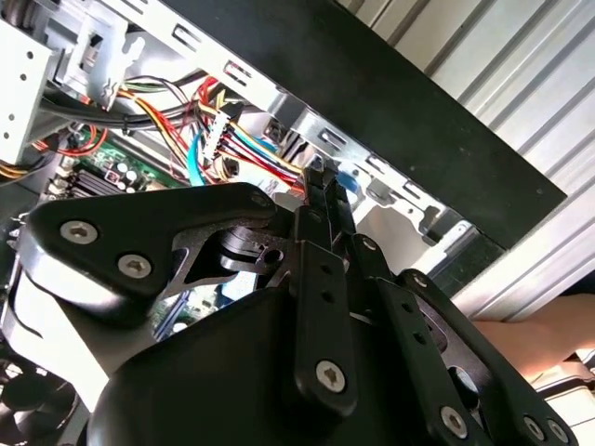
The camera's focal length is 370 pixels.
Question: Depth of the spot at <418, 92> from the viewer?
A) 6 in
B) 52 in
C) 25 in
D) 12 in
Answer: A

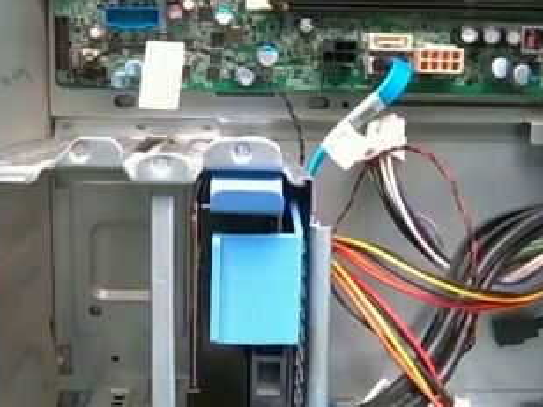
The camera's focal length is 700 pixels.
Question: Depth of the spot at <29, 347> from the viewer?
A) 10 in
B) 20 in
Answer: A

